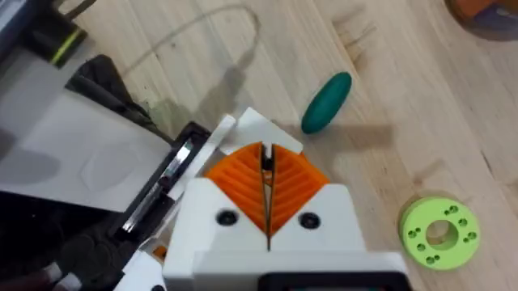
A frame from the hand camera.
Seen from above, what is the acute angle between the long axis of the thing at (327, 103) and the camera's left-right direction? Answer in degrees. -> 54
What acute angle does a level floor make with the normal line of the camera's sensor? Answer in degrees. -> 82
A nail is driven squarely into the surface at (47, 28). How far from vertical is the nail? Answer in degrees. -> 51
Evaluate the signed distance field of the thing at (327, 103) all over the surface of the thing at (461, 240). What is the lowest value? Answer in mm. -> 142
